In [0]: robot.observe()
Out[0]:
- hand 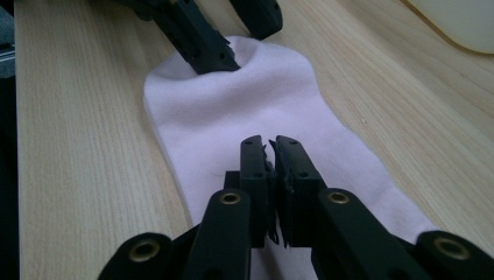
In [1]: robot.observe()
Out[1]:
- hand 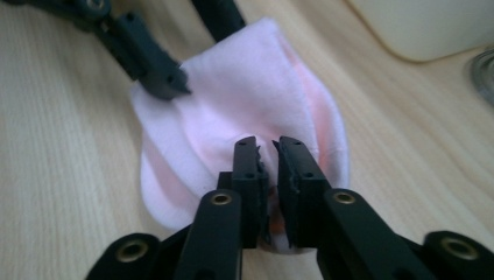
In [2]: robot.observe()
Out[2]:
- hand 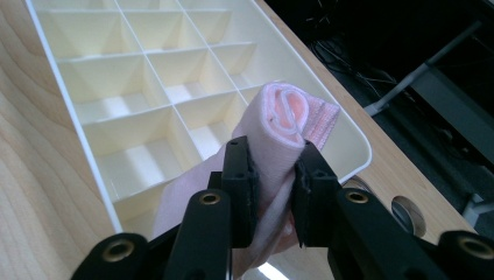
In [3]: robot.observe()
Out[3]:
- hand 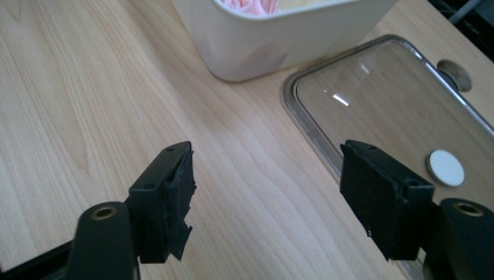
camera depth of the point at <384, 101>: 26.1 centimeters
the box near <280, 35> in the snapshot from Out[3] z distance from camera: 18.2 centimeters
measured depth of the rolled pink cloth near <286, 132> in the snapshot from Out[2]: 8.4 centimeters
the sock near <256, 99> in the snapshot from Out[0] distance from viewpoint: 11.6 centimeters
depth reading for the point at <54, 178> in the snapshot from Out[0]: 11.1 centimeters
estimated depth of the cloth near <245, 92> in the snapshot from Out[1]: 10.3 centimeters
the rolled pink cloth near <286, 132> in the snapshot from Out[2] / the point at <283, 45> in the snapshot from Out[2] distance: 19.1 centimeters
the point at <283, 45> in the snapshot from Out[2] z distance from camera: 25.0 centimeters
